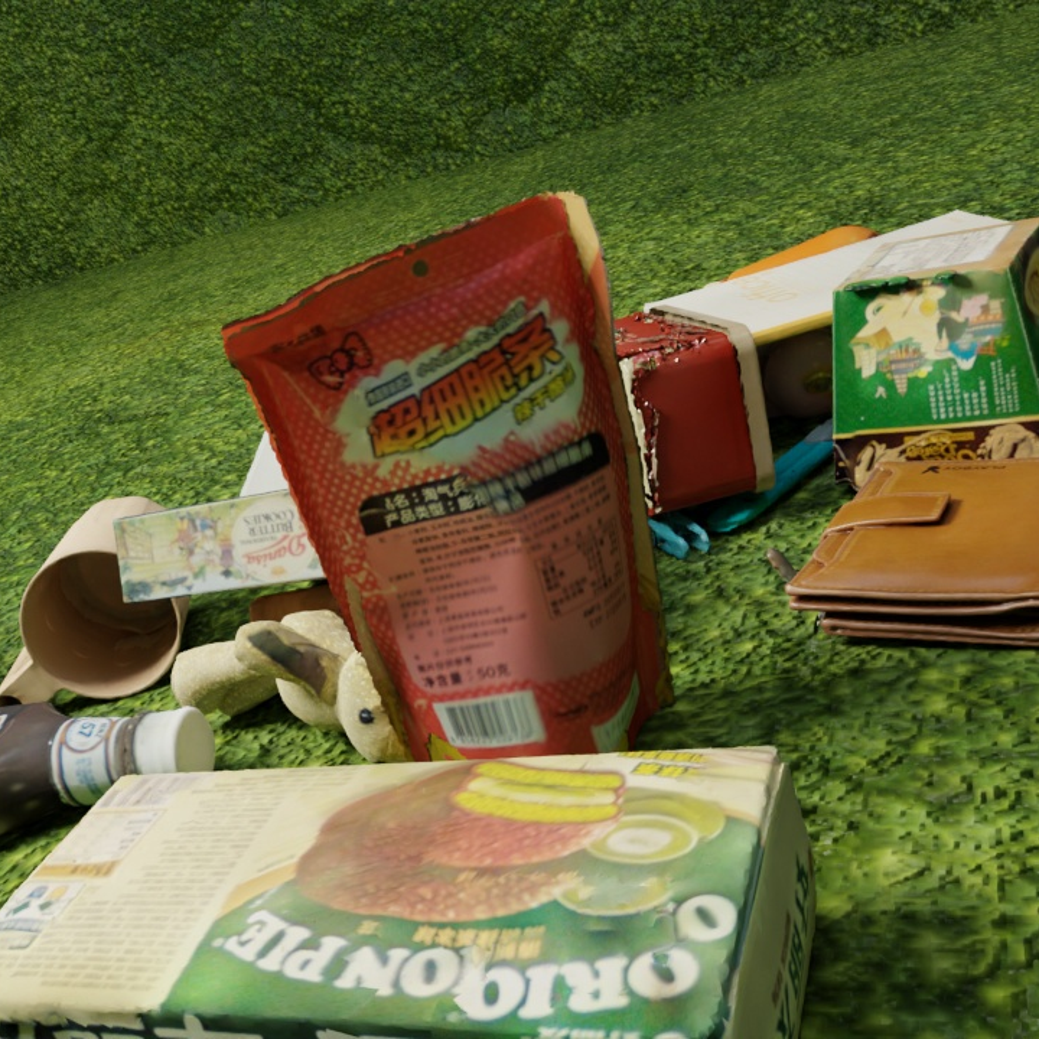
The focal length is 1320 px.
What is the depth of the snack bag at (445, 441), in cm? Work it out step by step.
Endpoints: (398, 247), (588, 753)
Physical size ≈ 19.2 cm
Size in the image = √((588 − 398)² + (753 − 247)²) = 540 px
Depth = focal length × physical size ÷ size in the image = 1320 × 19.2 ÷ 540 = 46.9 cm
